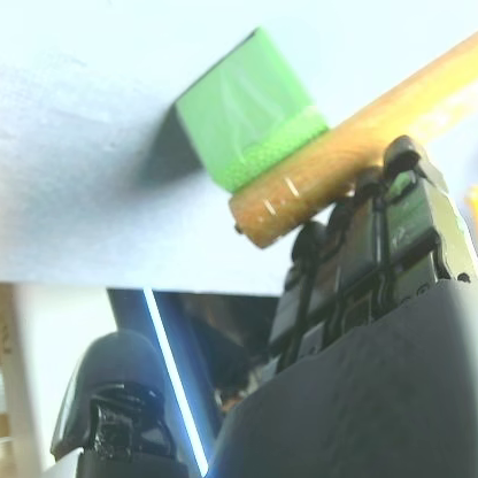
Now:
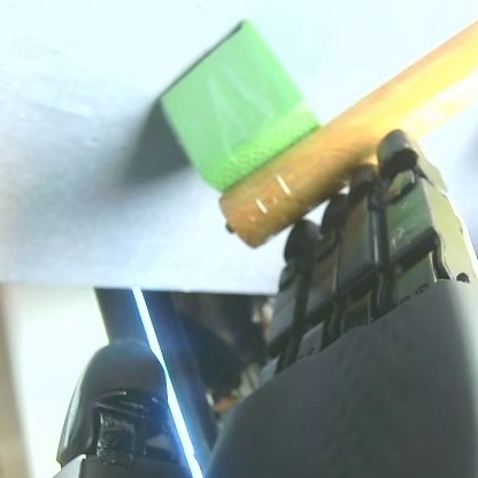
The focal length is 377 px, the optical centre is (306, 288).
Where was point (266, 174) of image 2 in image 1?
[274, 175]
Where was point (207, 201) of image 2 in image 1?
[218, 203]
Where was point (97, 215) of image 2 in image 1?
[112, 217]
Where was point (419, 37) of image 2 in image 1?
[428, 42]
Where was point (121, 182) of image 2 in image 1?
[136, 185]
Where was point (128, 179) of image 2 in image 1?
[143, 183]
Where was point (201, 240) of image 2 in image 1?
[212, 242]
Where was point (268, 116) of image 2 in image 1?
[280, 121]
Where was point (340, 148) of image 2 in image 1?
[350, 152]
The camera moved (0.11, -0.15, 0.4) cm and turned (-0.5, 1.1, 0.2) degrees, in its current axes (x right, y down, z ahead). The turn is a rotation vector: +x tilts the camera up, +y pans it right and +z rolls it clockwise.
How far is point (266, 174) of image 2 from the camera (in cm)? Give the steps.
In image 1: (274, 175)
Lens distortion: small
Corrected for the turn = (274, 175) rotated by (0.5, -1.1, -0.2) degrees = (266, 171)
Disparity in y = 171 − 174 = -3 px, too small to triangulate
Depth ≈ 14.4 cm
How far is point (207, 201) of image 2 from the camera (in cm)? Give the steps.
In image 1: (218, 203)
Lens distortion: small
Corrected for the turn = (218, 203) rotated by (0.5, -1.1, -0.2) degrees = (210, 199)
Disparity in x = 210 − 207 = 3 px, too small to triangulate
Depth ≈ 25.3 cm
